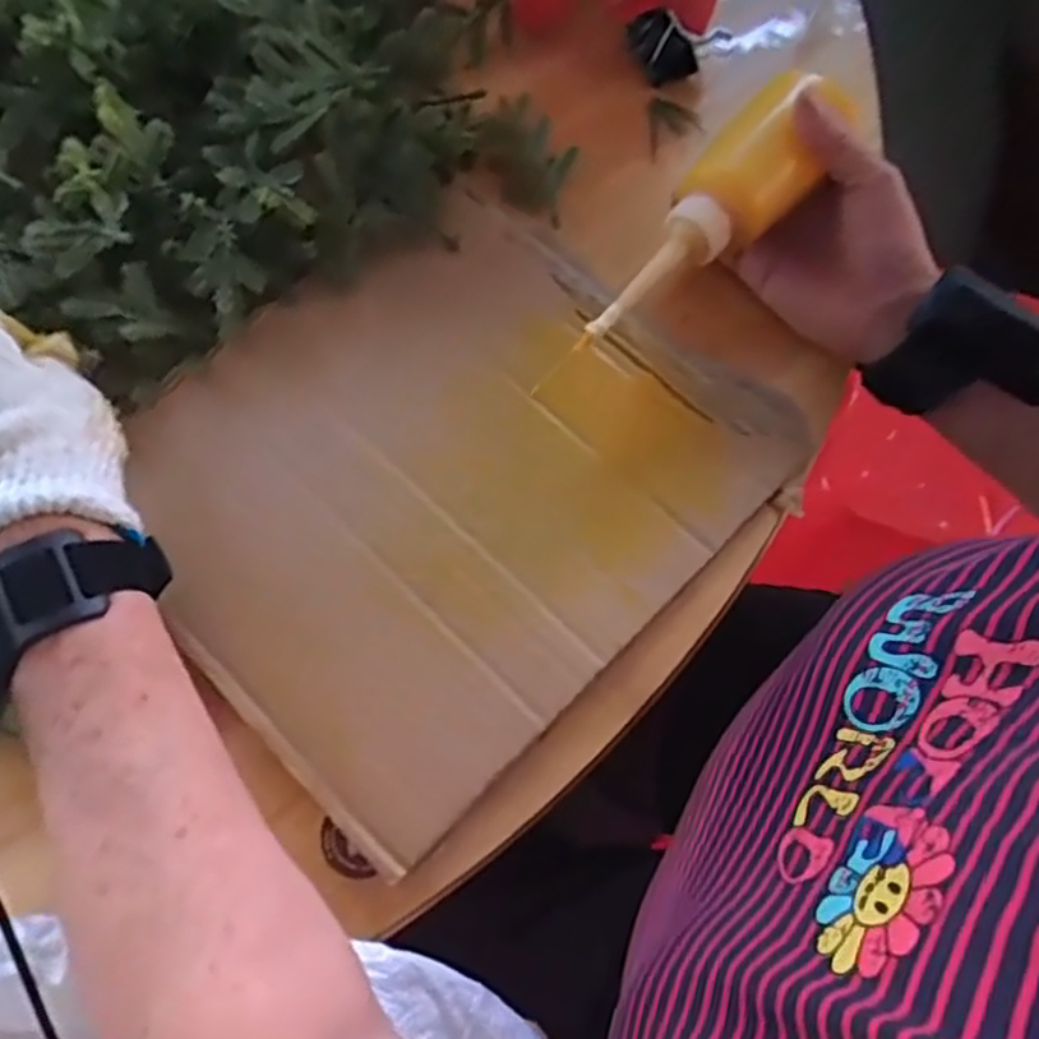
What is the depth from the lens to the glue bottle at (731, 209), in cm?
40.2
